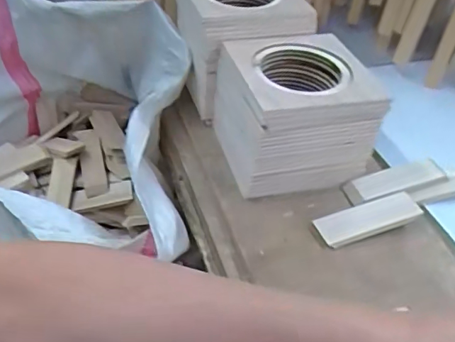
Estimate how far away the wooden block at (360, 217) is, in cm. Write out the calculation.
Endpoints: (318, 235), (416, 203)
Actual size ≈ 9.7 cm
Size in the image = sqrt((416 - 318)^2 + (235 - 203)^2) = 103 px
Focal length ≈ 470 px
Distance = focal length * actual size / size in the image = 470 * 9.7 / 103 = 44.3 cm
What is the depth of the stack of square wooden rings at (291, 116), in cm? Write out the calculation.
Endpoints: (213, 106), (390, 106)
Actual size ≈ 18.2 cm
Size in the image = 390 - 213 = 177 px
Distance = focal length * actual size / size in the image = 470 * 18.2 / 177 = 48.3 cm
